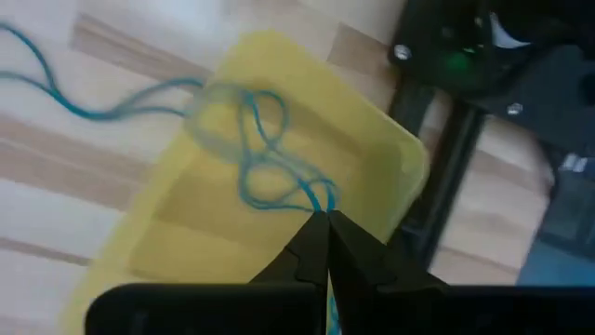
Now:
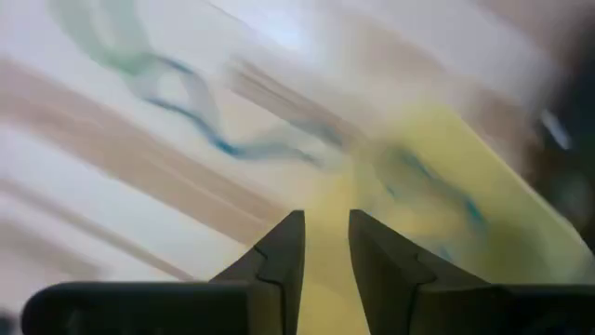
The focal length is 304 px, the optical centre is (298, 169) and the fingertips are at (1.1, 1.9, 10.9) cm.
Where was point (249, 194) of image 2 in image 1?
[121, 158]
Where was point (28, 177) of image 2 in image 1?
out of view
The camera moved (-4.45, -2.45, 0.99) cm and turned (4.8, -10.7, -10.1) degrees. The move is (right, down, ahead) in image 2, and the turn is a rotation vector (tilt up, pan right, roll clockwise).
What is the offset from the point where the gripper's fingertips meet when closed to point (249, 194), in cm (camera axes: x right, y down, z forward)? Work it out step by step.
Same point in image 1: (121, 158)
Lens distortion: small
With the camera's turn undone = (121, 158) rotated by (-4.8, 10.7, 10.1) degrees = (192, 160)
Parallax in x = 192 - 249 = -57 px
Pixels from centre = 192 - 298 = -106 px
Depth = (focal length × move right - pixels from centre × move ahead) / parallax = (304 × (-4.45) - (-106) × 0.99) / (-57) = (-1352.8 - (-104.94)) / (-57) = -1247.86 / (-57) = 21.9 cm
Right of the camera = (x - centre x) × depth / focal length = (249 - 298) × 21.9 / 304 = -3.5 cm
Down from the camera = (y - centre y) × depth / focal length = (194 - 169) × 21.9 / 304 = 1.8 cm
Offset = (right, down, depth) - fingertips = (-3.5, 1.8, 21.9) - (1.1, 1.9, 10.9) = (-4.6, -0.1, 11.0) cm
Between the fingers? no
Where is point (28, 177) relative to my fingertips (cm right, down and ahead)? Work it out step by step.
Same point in image 1: out of view, so can't triangulate
Estimated depth ≈ 20.8 cm
Right of the camera ≈ -18.8 cm
Down from the camera ≈ 0.5 cm
Offset = (right, down, depth) - fingertips = (-18.8, 0.5, 20.8) - (1.1, 1.9, 10.9) = (-19.9, -1.4, 9.9) cm
Between the fingers? no
